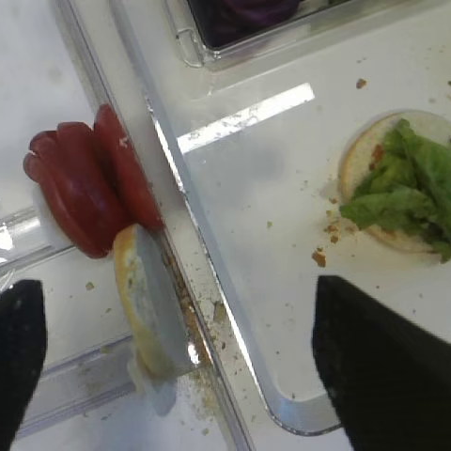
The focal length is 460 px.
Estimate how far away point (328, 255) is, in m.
0.30
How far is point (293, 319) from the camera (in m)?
0.30
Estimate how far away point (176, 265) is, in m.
0.30
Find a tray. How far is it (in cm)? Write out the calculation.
Location: (257, 132)
Endpoints: (294, 39), (294, 431)
Apparent span = 431 - 39 = 392 px
Real span ≈ 25.2 cm
Distance = focal length * real span / apparent span = 460 * 25.2 / 392 = 29.6 cm
